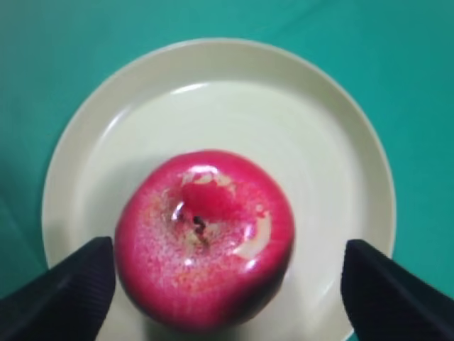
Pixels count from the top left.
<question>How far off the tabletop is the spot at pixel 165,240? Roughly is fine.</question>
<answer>72 mm.</answer>
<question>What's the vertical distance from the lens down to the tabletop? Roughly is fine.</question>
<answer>205 mm.</answer>
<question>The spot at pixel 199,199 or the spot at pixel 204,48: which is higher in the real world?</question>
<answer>The spot at pixel 199,199.</answer>
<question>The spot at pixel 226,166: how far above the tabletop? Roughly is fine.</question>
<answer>72 mm.</answer>
